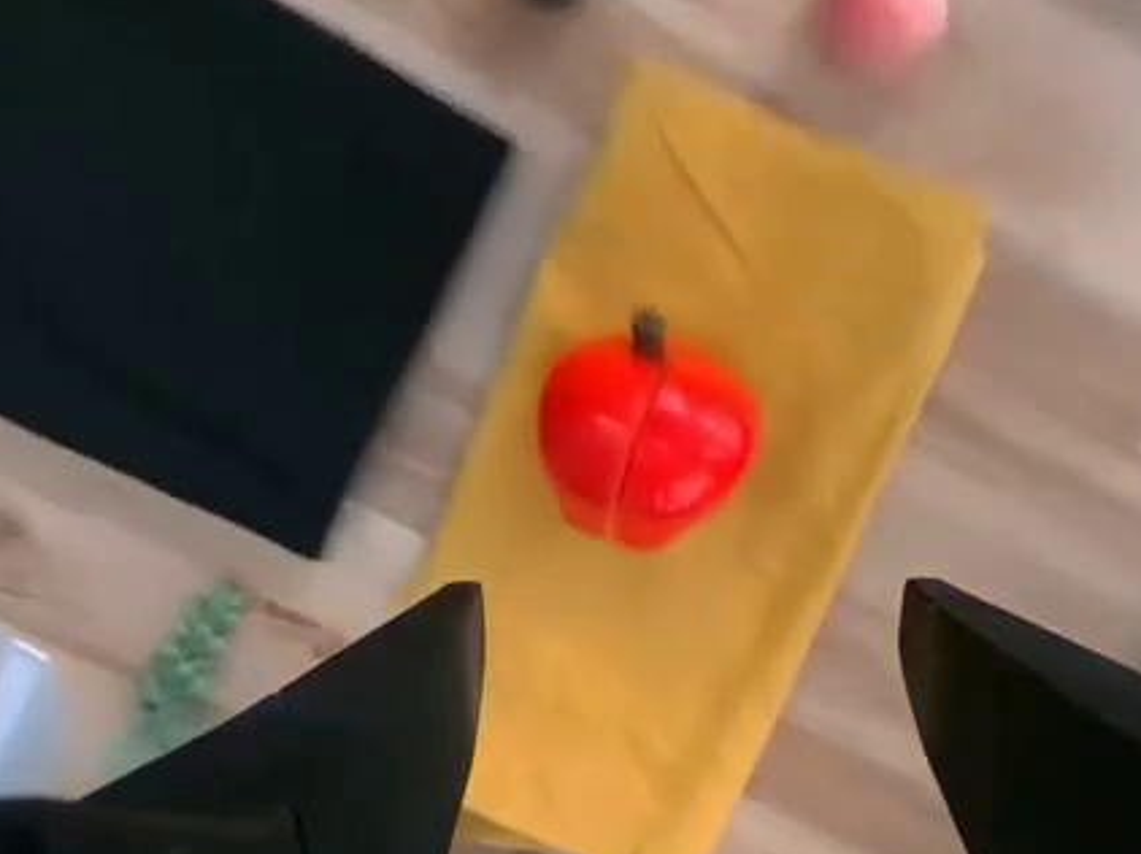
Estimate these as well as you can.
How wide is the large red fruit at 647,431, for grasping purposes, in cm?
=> 5.7 centimeters
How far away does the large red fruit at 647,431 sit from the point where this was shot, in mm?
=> 222 millimeters
